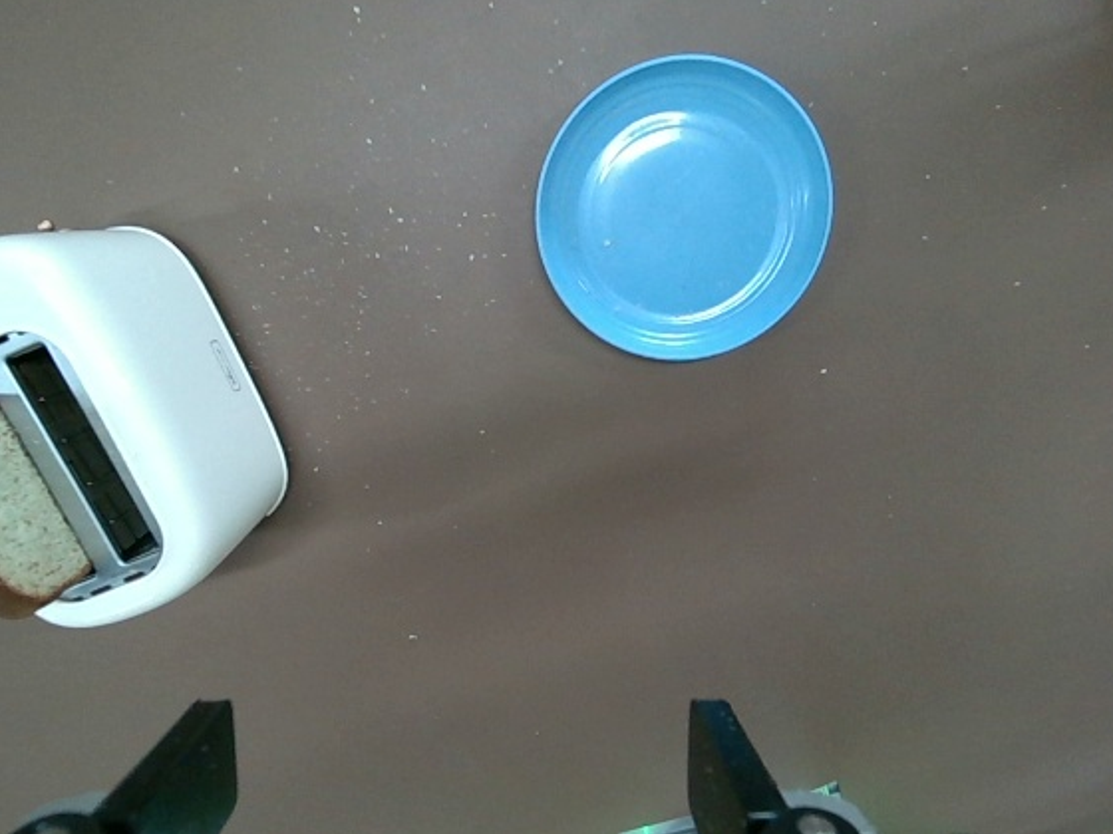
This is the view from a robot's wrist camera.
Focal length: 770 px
| front-most of the blue plate near 684,205, the white toaster near 112,366 | the white toaster |
| the blue plate near 684,205_width | 7.8 in |
